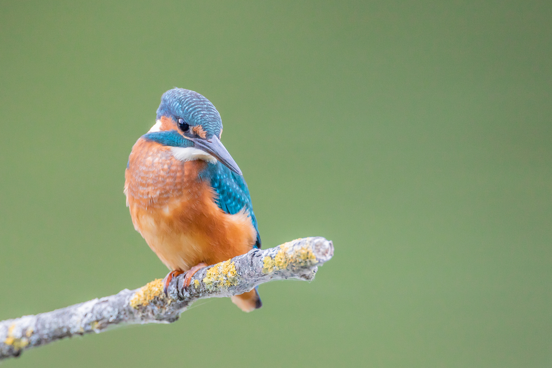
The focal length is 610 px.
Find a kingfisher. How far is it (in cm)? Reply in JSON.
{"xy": [190, 192], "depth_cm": 32.1}
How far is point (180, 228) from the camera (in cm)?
32.1
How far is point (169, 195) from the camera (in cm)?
31.9
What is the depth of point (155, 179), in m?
0.32
